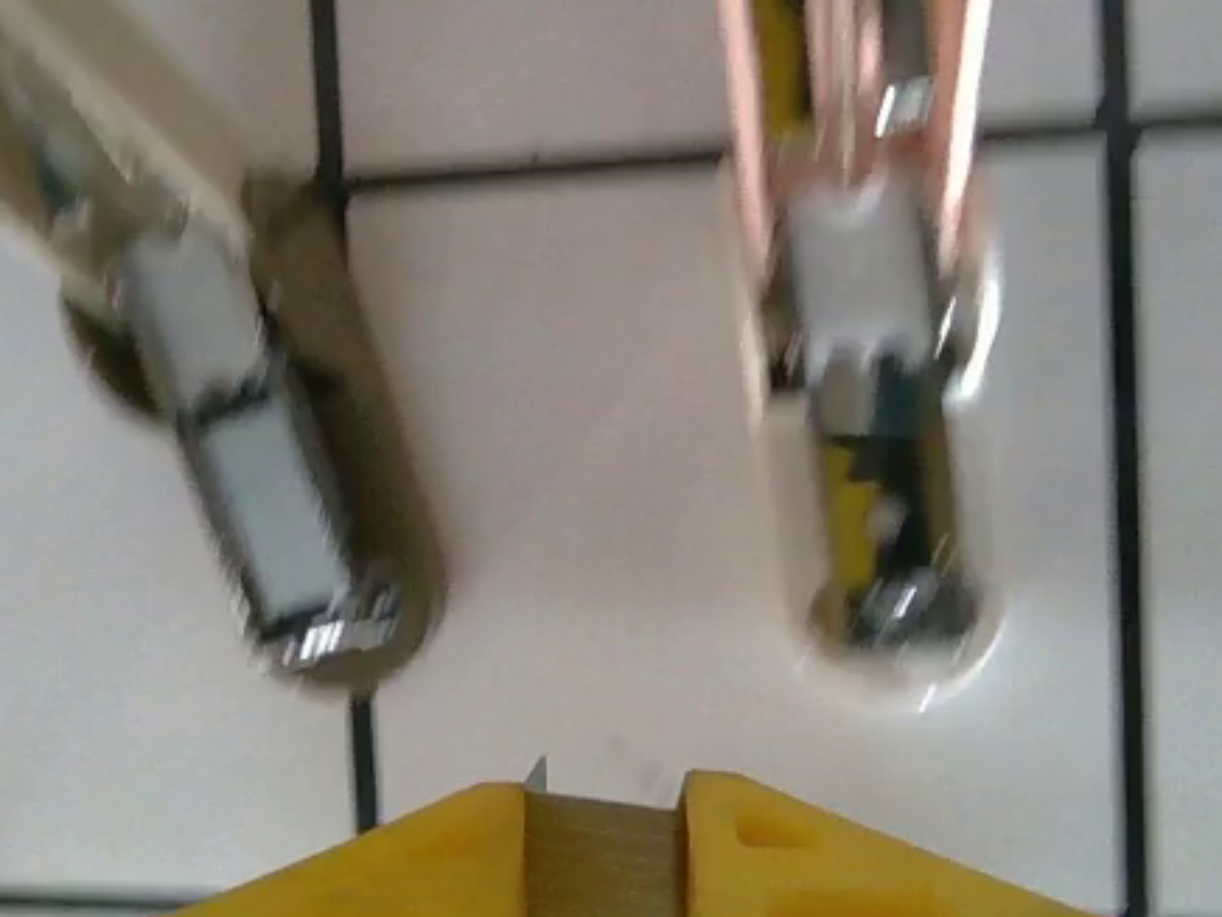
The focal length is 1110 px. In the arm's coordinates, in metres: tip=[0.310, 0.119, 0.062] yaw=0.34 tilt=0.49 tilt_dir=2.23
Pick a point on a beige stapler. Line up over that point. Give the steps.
Beige stapler: pixel (259, 489)
Where the gripper would land: (603, 841)
Gap right in the image ≈ -0.046 m
Gap up in the image ≈ 0.028 m
Image right, in the arm's axes = (cos(yaw), sin(yaw)) = (cos(0.34), sin(0.34)) = (0.943, 0.333)
Image up, in the arm's axes = (-sin(yaw), cos(yaw)) = (-0.333, 0.943)
Move = gap right × image right + gap up × image up = -0.046 × (0.943, 0.333) + 0.028 × (-0.333, 0.943) = (-0.053, 0.011) m
Target = tip + move = (0.310, 0.119) + (-0.053, 0.011) = (0.257, 0.130) m
Distance to move = √((-0.053)² + 0.011²) = 0.054 m
Lined up already (within 0.02 m)? 0.054 ≥ 0.02, so no
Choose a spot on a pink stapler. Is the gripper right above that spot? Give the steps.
Pink stapler: pixel (875, 408)
Where the gripper would land: (603, 841)
Gap right in the image ≈ 0.026 m
Gap up in the image ≈ 0.037 m
Image right, in the arm's axes = (cos(yaw), sin(yaw)) = (cos(0.34), sin(0.34)) = (0.943, 0.333)
Image up, in the arm's axes = (-sin(yaw), cos(yaw)) = (-0.333, 0.943)
Move = gap right × image right + gap up × image up = 0.026 × (0.943, 0.333) + 0.037 × (-0.333, 0.943) = (0.012, 0.044) m
Target = tip + move = (0.310, 0.119) + (0.012, 0.044) = (0.322, 0.163) m
Distance to move = √(0.012² + 0.044²) = 0.046 m
Lined up (within 0.02 m)? 0.046 ≥ 0.02, so no
